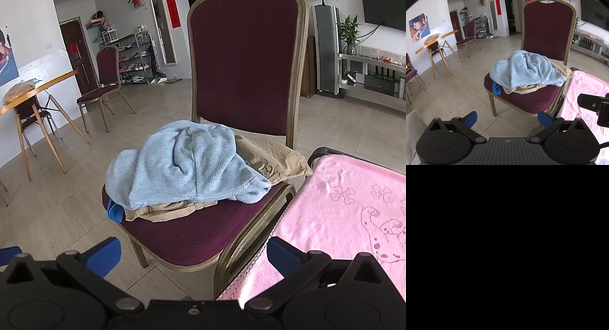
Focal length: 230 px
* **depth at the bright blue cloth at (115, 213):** 469 mm
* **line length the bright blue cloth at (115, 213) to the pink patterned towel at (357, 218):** 537 mm
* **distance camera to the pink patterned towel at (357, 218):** 406 mm
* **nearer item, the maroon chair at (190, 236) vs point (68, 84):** the maroon chair at (190, 236)
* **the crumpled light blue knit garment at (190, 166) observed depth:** 439 mm
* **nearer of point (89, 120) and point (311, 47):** point (311, 47)
